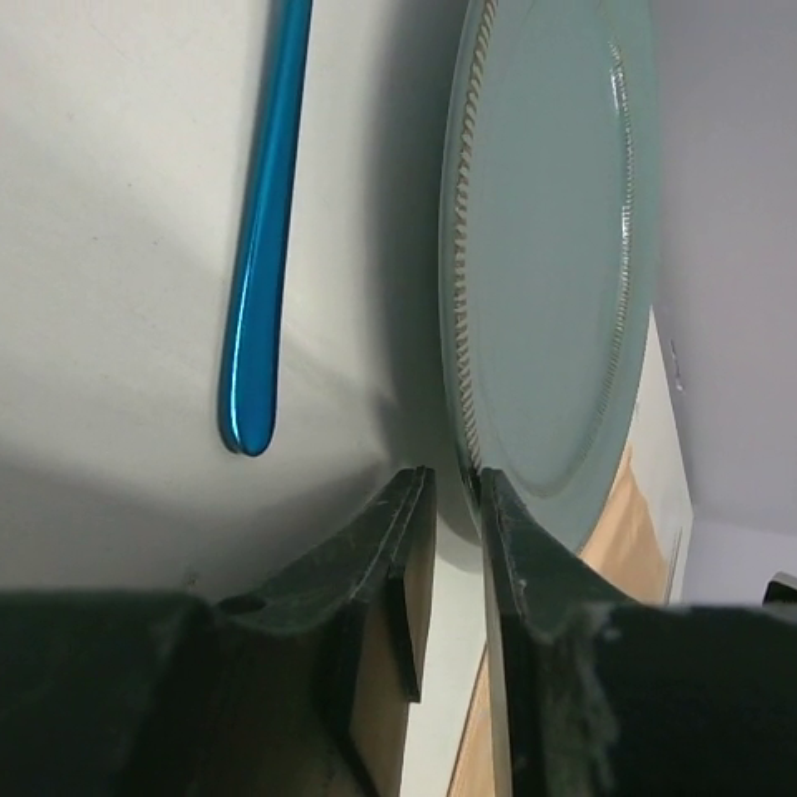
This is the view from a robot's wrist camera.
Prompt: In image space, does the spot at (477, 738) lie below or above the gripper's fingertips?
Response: In the image, the spot at (477, 738) is below the gripper's fingertips.

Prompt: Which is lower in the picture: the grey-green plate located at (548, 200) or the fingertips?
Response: The fingertips are lower in the picture.

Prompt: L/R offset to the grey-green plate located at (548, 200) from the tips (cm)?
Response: Should be 2.7 centimetres to the right.

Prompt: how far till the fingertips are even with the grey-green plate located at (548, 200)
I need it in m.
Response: Estimated 0.105 metres.

